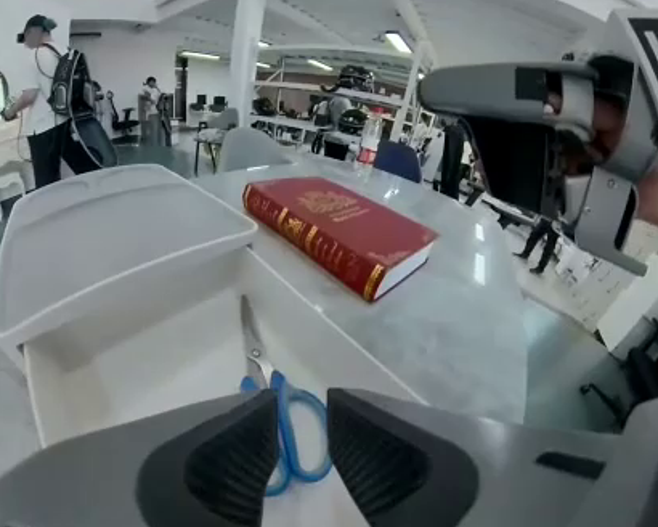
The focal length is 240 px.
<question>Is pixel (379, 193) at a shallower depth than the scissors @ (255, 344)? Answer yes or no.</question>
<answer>No.</answer>
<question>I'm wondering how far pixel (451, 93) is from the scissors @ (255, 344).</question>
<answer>Around 22.4 centimeters.</answer>
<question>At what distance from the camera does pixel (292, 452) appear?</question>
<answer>Approximately 12.0 centimeters.</answer>
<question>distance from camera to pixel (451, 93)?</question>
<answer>I'd estimate 12.6 centimeters.</answer>
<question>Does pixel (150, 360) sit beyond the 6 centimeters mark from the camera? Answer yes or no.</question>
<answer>Yes.</answer>
